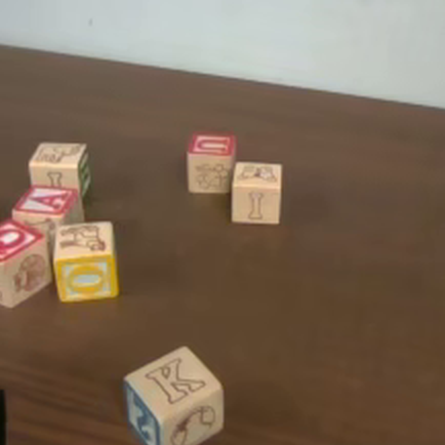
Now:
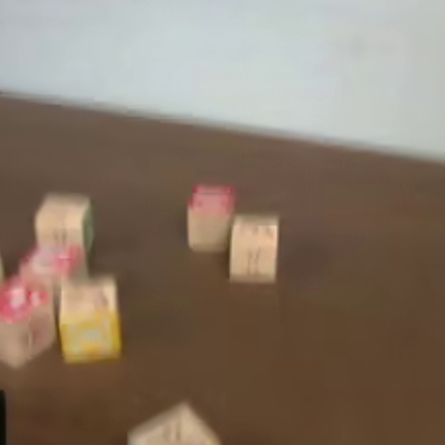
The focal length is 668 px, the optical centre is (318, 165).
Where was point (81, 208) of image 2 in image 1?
[76, 151]
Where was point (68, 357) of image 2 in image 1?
[64, 298]
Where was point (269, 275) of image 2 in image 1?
[273, 220]
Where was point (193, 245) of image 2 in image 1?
[193, 189]
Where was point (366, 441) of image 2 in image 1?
[373, 384]
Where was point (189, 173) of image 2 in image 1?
[188, 121]
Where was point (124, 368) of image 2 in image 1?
[121, 308]
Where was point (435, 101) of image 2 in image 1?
[444, 50]
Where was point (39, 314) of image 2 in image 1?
[33, 257]
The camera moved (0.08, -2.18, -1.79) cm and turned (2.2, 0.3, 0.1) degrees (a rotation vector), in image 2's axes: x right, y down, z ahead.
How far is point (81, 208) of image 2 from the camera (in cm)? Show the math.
Same point in image 1: (76, 151)
Lens distortion: small
With the camera's turn undone = (76, 151) rotated by (-2.2, -0.3, -0.1) degrees = (72, 177)
Shift in y = 177 − 208 = -31 px
Pixels from centre = 177 − 165 = 12 px
Depth = (focal length × move down − pixels from centre × move ahead) ÷ shift = (668 × (-2.18) − 12 × (-1.79)) ÷ (-31) = (-1456.24 − (-21.48)) ÷ (-31) = -1434.76 ÷ (-31) = 46.3 cm
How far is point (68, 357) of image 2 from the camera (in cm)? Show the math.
Same point in image 1: (64, 298)
Lens distortion: small
With the camera's turn undone = (64, 298) rotated by (-2.2, -0.3, -0.1) degrees = (58, 326)
Shift in y = 326 − 357 = -31 px
Pixels from centre = 326 − 165 = 161 px
Depth = (focal length × move down − pixels from centre × move ahead) ÷ shift = (668 × (-2.18) − 161 × (-1.79)) ÷ (-31) = (-1456.24 − (-288.19)) ÷ (-31) = -1168.05 ÷ (-31) = 37.7 cm
